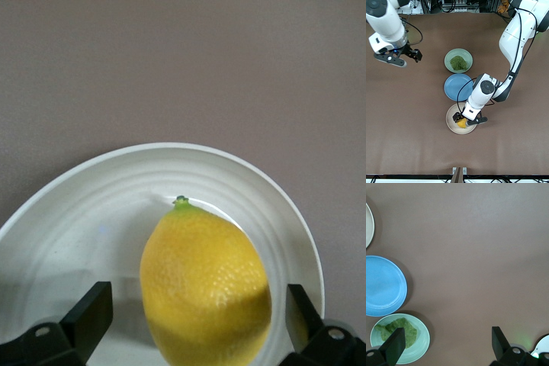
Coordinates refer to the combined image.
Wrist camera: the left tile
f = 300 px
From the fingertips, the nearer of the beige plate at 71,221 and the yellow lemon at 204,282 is the yellow lemon.
